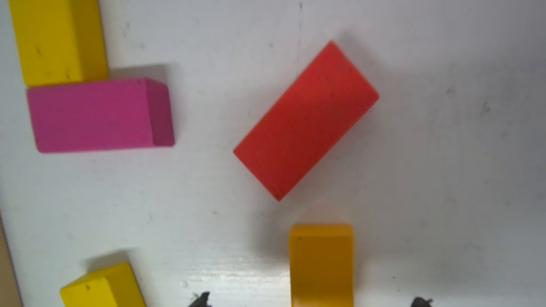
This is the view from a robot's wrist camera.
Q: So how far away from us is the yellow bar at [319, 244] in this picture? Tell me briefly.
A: From the lens, the yellow bar at [319, 244] is about 103 millimetres away.
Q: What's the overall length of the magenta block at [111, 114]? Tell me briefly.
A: The actual length of the magenta block at [111, 114] is close to 65 millimetres.
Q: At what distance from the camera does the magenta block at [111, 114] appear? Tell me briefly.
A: The magenta block at [111, 114] sits 105 millimetres from the camera.
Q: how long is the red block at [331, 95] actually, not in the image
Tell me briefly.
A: The true length of the red block at [331, 95], not its pixel size, is 58 millimetres.
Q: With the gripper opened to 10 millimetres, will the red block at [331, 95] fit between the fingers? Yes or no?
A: No.
